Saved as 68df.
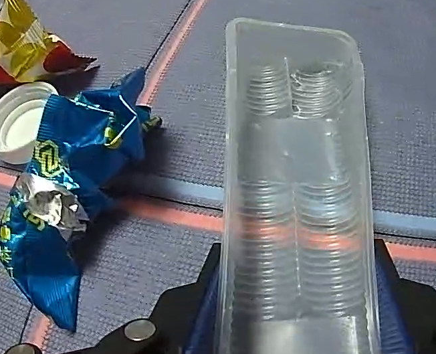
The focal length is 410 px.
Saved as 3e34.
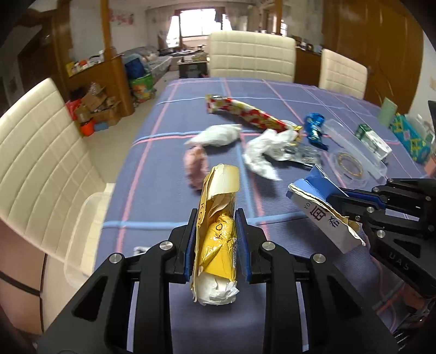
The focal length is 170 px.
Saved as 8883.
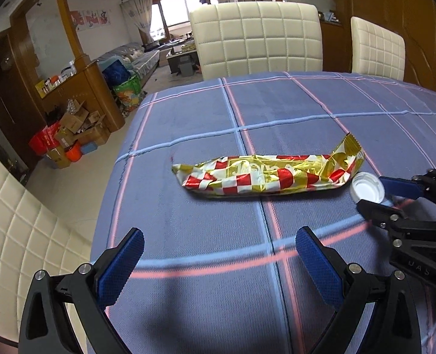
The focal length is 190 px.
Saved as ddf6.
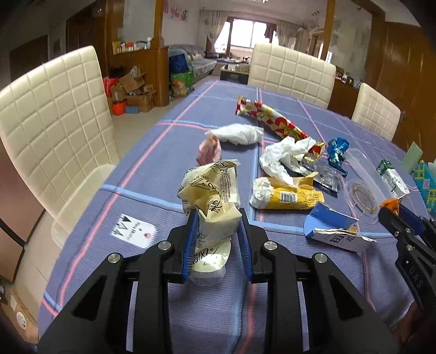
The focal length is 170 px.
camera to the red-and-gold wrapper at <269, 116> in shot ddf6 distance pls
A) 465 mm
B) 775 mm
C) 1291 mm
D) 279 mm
D

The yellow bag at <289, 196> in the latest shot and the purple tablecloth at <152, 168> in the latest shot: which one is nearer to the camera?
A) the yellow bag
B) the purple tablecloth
A

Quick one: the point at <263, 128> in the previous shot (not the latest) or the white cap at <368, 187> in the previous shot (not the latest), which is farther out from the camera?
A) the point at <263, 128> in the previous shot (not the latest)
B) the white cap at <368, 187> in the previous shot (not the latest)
A

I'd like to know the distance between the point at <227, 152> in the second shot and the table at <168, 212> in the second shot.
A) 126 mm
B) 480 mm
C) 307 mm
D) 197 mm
A

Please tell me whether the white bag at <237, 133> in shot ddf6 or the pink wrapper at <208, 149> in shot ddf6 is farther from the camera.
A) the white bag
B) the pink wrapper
A

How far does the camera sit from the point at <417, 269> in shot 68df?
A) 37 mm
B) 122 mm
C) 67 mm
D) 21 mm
B

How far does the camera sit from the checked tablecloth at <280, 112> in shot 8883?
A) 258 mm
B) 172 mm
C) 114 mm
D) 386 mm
A

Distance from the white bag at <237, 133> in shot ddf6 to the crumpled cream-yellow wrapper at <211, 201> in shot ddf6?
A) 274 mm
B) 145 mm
B

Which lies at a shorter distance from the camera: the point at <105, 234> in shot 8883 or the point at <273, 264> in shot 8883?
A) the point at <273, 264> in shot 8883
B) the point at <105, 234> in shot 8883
A

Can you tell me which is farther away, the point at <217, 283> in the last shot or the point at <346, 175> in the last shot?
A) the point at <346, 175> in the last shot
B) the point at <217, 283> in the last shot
A

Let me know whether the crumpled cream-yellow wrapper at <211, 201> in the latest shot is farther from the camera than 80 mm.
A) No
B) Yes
B

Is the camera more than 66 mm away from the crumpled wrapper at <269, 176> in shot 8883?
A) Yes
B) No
A

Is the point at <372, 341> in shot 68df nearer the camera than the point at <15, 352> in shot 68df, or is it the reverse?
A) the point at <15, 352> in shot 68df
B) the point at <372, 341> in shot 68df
A

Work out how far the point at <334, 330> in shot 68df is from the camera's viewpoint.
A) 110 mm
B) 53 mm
A

